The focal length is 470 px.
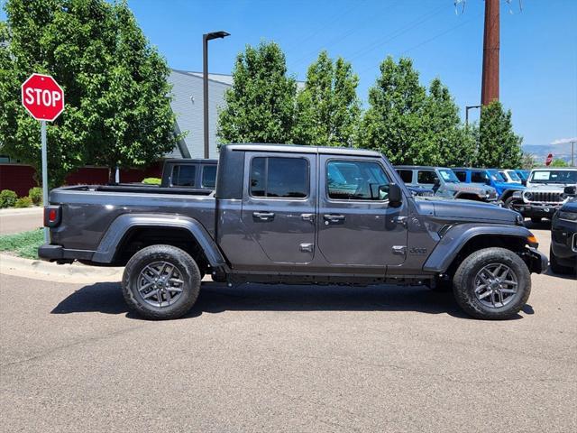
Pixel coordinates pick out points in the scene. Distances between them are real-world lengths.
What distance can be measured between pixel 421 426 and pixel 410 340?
1668 millimetres

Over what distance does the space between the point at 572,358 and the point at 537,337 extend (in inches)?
21.9

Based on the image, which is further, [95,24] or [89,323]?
[95,24]

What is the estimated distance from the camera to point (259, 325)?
5.08 meters

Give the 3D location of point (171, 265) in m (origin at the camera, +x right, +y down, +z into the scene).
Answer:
(-1.29, 0.54, 5.18)

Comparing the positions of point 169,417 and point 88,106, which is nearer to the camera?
point 169,417

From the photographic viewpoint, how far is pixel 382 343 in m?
4.57

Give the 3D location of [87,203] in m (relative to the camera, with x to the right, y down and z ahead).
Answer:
(-2.21, -0.14, 5.14)

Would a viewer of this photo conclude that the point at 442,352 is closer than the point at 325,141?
Yes

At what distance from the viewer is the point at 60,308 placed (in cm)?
561

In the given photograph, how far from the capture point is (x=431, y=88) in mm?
36625

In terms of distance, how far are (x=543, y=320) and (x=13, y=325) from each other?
589 centimetres

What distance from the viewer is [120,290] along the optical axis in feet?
21.4

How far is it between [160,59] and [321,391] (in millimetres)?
16800

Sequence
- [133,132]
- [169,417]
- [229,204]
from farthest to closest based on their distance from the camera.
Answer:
1. [133,132]
2. [229,204]
3. [169,417]

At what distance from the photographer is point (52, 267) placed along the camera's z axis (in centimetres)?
741

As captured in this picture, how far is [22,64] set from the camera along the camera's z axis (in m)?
12.8

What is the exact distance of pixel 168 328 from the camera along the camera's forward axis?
4922 mm

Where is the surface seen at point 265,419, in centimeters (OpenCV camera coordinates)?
(-15, 135, 312)

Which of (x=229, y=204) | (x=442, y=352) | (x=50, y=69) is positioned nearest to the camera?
(x=442, y=352)

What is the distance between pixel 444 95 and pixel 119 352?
3706 centimetres

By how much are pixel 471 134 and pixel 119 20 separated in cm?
3054

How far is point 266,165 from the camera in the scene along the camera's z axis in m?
5.34
